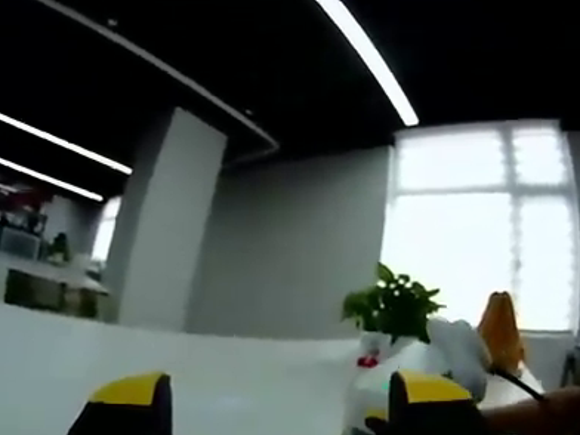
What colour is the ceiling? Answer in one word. Black
How far away from the viewer does the white column @ <162, 222> sit? Give it in feet. Round it. Answer in a sentence. The range from the camera to the white column @ <162, 222> is 9 ft.
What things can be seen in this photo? There is a white table, a leafy plant, an orange object, a column, a window, ceiling lights and two gripper fingers.
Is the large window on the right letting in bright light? Yes, bright light is coming through the large window on the right.
